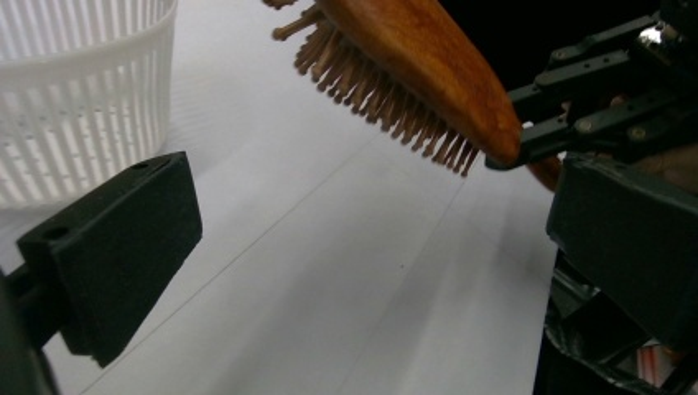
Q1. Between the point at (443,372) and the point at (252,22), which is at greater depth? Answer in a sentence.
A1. It would be the point at (252,22).

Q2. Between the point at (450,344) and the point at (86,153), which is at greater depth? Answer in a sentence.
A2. It would be the point at (450,344).

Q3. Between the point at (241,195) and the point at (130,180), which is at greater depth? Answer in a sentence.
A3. It would be the point at (241,195).

